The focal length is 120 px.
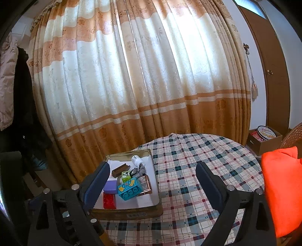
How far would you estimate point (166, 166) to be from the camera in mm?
413

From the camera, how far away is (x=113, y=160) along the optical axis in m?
0.474

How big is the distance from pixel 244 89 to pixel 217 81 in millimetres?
249

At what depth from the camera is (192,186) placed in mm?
295

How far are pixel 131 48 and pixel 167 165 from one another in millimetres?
738

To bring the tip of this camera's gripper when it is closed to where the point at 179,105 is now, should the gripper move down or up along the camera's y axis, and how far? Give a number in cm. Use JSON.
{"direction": "up", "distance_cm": 19.2}

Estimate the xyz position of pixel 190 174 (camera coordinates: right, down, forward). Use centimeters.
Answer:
(12.3, 14.2, 34.3)

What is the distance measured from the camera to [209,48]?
629 millimetres

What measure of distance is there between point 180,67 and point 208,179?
770 millimetres

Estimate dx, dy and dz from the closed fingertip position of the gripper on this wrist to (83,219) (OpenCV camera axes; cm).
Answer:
(-3.9, 1.2, -8.8)

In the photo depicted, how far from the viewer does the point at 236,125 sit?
75.6 cm

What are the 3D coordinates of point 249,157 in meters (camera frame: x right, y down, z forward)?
(0.343, 0.094, 0.293)

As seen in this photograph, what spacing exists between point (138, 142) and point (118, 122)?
212 millimetres

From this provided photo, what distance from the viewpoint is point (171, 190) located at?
30.3 centimetres

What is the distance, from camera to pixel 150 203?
238mm

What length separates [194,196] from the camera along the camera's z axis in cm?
25.6

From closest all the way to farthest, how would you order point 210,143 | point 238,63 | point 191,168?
point 191,168, point 210,143, point 238,63

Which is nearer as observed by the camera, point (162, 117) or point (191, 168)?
point (191, 168)

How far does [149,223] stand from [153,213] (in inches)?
1.23

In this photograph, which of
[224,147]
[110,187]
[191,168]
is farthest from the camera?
[224,147]

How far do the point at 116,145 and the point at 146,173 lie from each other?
609mm

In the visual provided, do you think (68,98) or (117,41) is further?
(68,98)

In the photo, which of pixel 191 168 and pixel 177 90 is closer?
pixel 191 168

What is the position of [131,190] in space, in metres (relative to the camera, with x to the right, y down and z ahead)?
(-0.055, 0.158, 0.278)

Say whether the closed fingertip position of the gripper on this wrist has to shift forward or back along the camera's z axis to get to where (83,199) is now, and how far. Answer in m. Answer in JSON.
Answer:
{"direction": "back", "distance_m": 0.071}

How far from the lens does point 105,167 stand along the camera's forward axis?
0.097 meters

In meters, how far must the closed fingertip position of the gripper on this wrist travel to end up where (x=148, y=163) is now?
0.327
